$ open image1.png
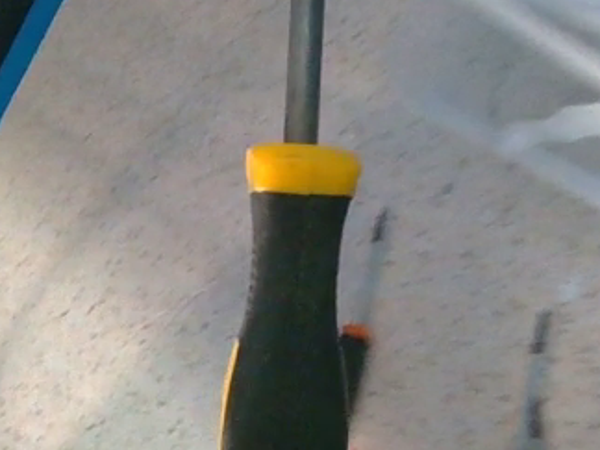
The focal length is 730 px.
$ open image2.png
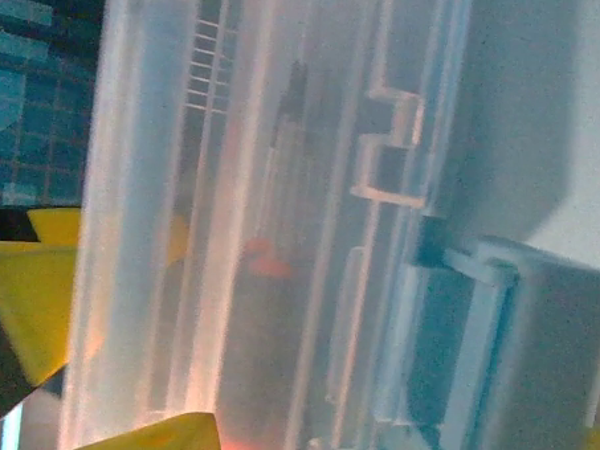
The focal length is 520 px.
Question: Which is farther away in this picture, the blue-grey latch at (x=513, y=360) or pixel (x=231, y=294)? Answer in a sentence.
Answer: I think pixel (x=231, y=294).

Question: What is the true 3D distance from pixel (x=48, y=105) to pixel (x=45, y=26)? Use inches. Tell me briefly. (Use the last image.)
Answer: Somewhere around 3.6 inches.

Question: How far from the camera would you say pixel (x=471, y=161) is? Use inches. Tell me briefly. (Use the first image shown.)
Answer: 11.2 inches or so.

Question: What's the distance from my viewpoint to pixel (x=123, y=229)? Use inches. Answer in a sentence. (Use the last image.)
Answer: The camera is 4.0 inches from pixel (x=123, y=229).

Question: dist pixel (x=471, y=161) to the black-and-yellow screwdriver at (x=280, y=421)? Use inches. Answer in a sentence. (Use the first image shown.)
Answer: I get 8.8 inches.

